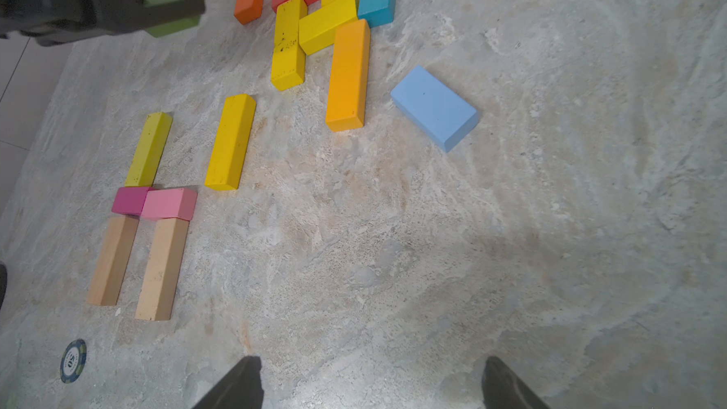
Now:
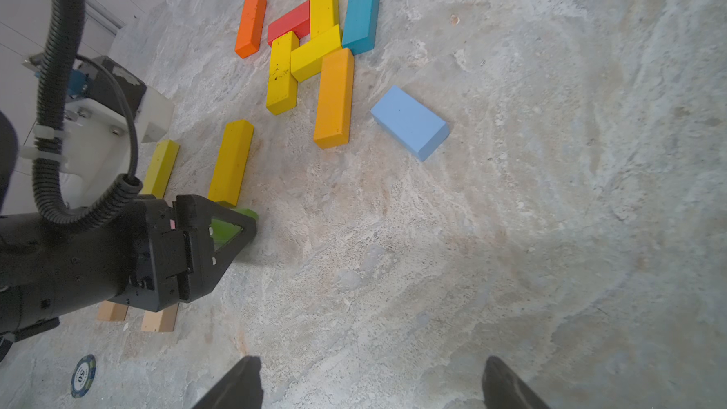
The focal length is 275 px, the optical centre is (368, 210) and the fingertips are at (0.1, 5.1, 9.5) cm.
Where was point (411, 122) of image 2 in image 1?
[436, 107]
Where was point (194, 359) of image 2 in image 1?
[194, 350]
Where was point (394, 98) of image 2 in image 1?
[417, 79]
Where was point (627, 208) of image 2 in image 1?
[675, 217]
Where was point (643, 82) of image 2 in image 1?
[701, 78]
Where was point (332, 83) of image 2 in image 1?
[346, 58]
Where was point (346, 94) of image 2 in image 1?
[362, 71]
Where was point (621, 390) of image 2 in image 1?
out of view
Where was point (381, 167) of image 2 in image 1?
[400, 156]
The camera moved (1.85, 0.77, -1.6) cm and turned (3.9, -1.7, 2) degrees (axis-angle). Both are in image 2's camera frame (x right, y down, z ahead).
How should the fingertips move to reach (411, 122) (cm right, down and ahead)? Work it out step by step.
In image 1: (436, 107)
Lens distortion: small
Corrected for the turn = (436, 107) rotated by (-3.9, 1.7, -2) degrees = (440, 125)
Disparity in x = 440 - 411 = 29 px
Pixels from centre = 440 - 368 = 72 px
Depth = (focal length × move right - pixels from centre × move ahead) / disparity = (275 × 1.85 - 72 × (-1.6)) / 29 = (508.75 - (-115.2)) / 29 = 623.95 / 29 = 21.5 cm
Right of the camera ≈ 3.3 cm
Down from the camera ≈ -6.4 cm
From the fingertips = (right, down, depth) - fingertips = (3.3, -6.4, 21.5) - (0.1, 5.1, 9.5) = (3.2, -11.5, 12.0) cm
Between the fingers? no
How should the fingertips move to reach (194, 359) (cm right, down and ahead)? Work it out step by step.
In image 1: (194, 350)
Lens distortion: small
Corrected for the turn = (194, 350) rotated by (-3.9, 1.7, -2) degrees = (204, 378)
Disparity in y = 378 - 359 = 19 px
Pixels from centre = 378 - 210 = 168 px
Depth = (focal length × move down - pixels from centre × move ahead) / disparity = (275 × 0.77 - 168 × (-1.6)) / 19 = (211.75 - (-268.8)) / 19 = 480.55 / 19 = 25.3 cm
Right of the camera ≈ -16.0 cm
Down from the camera ≈ 12.8 cm
From the fingertips = (right, down, depth) - fingertips = (-16.0, 12.8, 25.3) - (0.1, 5.1, 9.5) = (-16.1, 7.7, 15.8) cm
Between the fingers? no
